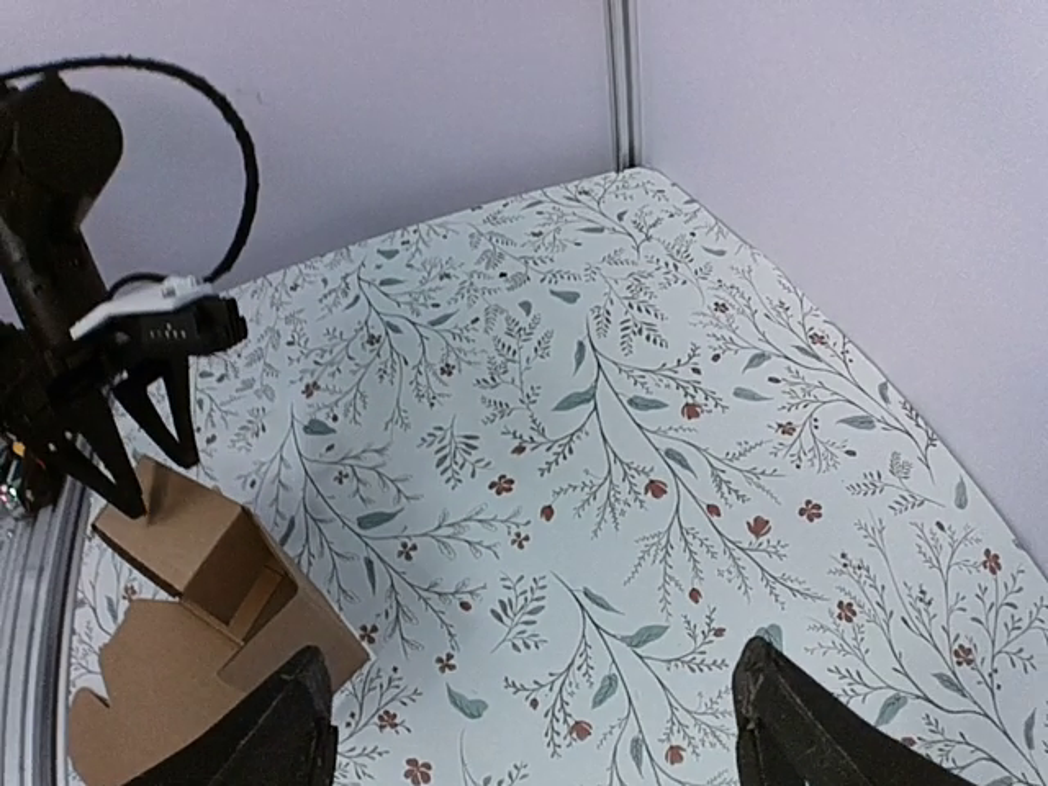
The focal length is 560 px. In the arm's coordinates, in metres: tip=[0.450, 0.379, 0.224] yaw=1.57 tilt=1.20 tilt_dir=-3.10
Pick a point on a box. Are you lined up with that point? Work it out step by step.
Box: pixel (184, 659)
Spot straight below the gripper: (578, 770)
Error right in the picture ≈ -0.265 m
Error up in the picture ≈ 0.055 m
Picture right, in the arm's axes = (cos(yaw), sin(yaw)) = (cos(1.57), sin(1.57)) = (0.001, 1.000)
Picture up, in the arm's axes = (-sin(yaw), cos(yaw)) = (-1.000, 0.001)
Move = error right · picture right + error up · picture up = -0.265 · (0.001, 1.000) + 0.055 · (-1.000, 0.001) = (-0.055, -0.265) m
Goal = tip + move = (0.450, 0.379) + (-0.055, -0.265) = (0.395, 0.114) m
Length of the move = √((-0.055)² + (-0.265)²) = 0.271 m
Lined up (within 0.02 m)? 0.271 ≥ 0.02, so no
